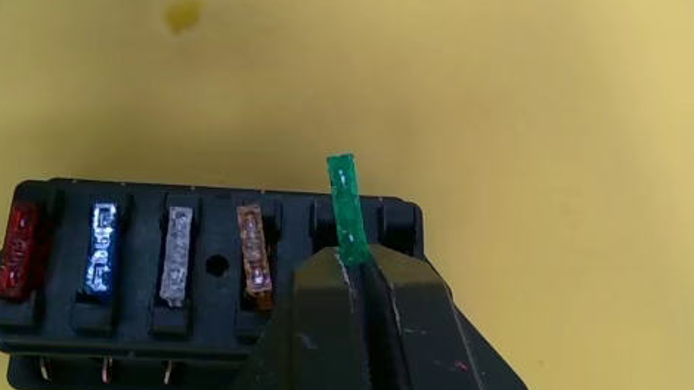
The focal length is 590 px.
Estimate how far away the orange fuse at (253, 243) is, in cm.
12.5
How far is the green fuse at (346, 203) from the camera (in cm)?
10.7
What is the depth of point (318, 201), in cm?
13.0
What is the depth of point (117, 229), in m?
0.122
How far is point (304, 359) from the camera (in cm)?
6.5
